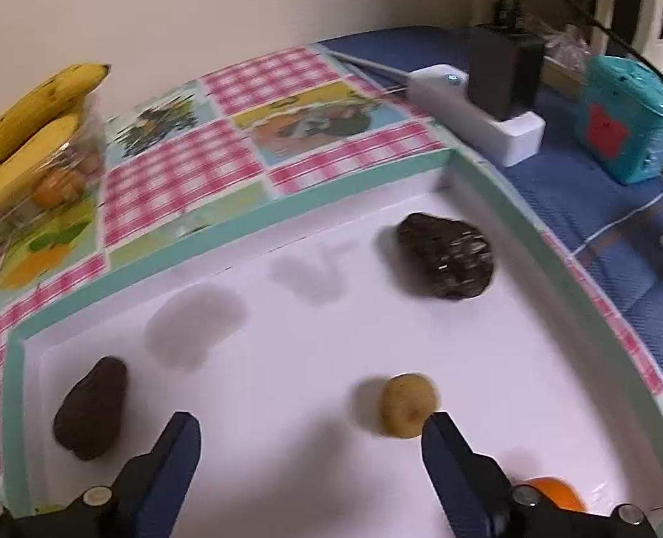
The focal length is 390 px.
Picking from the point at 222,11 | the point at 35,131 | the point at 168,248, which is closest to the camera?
the point at 168,248

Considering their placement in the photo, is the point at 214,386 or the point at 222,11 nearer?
the point at 214,386

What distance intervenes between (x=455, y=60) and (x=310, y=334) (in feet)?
1.168

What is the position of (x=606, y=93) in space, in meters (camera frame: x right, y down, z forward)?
(0.202, -0.137, 0.214)

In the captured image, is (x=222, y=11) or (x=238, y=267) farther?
(x=222, y=11)

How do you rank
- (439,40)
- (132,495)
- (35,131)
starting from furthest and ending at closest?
(439,40) → (35,131) → (132,495)

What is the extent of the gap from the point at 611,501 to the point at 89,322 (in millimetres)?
282

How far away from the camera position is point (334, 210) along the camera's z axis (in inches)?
8.34

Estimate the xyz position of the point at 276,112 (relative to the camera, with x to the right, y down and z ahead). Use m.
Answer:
(-0.045, -0.135, 0.315)

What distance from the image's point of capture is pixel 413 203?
22.4 cm

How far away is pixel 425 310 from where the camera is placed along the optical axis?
0.182m

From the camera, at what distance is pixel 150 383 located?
0.558 feet

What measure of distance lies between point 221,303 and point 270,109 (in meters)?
0.205

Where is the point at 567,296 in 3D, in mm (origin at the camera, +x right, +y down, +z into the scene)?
(112, 9, 161)

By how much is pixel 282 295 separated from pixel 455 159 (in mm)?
124

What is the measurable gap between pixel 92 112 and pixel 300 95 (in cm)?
18.5

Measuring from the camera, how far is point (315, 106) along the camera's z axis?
0.313 metres

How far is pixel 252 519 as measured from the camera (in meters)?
0.130

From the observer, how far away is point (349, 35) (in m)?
0.430

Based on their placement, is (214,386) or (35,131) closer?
(214,386)

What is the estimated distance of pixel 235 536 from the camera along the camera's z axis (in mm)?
126

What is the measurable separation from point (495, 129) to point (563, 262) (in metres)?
0.123

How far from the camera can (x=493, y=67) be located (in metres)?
0.218
